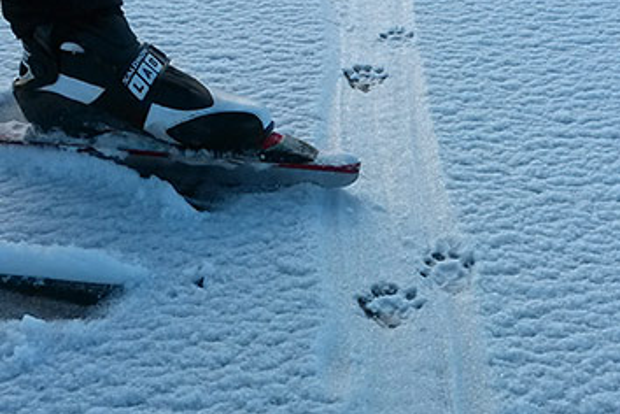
How long is the black ski boot at pixel column 133, row 92 at its longest point (mm)? Roughly is fine.

About 276 mm

